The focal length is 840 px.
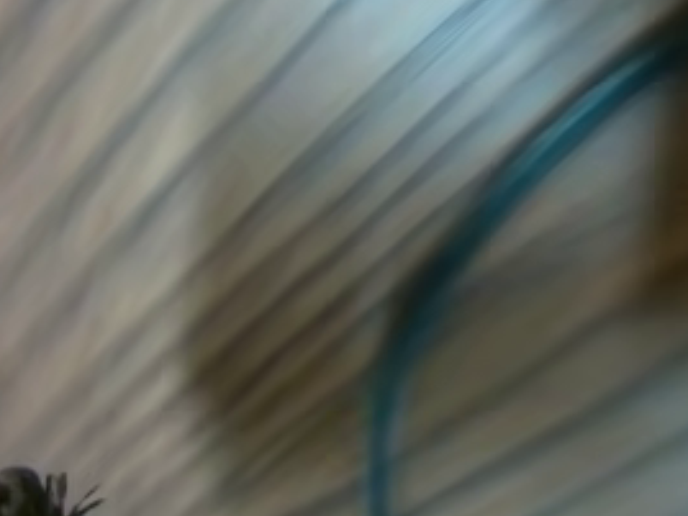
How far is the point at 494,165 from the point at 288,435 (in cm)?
5.2

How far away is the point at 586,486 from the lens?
117 mm

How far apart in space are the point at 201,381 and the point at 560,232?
0.192ft

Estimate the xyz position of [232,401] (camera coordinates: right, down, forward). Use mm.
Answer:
(-16, 21, 130)

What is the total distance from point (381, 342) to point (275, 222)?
0.073ft

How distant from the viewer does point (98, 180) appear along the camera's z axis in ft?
0.405

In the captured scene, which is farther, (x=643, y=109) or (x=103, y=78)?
(x=103, y=78)

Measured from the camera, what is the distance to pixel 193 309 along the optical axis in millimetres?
126

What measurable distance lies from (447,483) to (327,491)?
0.062 ft

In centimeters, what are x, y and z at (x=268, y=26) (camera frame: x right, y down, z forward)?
(-0.9, -3.0, 10.8)

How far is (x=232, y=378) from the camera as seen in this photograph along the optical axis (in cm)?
12.9

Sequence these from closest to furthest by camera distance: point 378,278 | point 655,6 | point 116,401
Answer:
point 655,6
point 378,278
point 116,401

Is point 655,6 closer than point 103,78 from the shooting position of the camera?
Yes

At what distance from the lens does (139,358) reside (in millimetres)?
132

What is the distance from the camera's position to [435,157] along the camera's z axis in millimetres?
107

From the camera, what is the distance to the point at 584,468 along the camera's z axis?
0.116 metres

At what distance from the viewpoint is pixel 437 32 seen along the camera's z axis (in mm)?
101

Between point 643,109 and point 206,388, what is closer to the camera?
point 643,109

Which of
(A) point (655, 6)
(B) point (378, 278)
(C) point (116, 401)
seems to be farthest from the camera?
(C) point (116, 401)

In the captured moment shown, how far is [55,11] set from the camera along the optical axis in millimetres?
117

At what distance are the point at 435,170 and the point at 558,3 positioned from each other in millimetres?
26

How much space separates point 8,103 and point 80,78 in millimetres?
12

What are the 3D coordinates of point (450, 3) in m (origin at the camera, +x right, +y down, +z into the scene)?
(0.013, -0.031, 0.100)
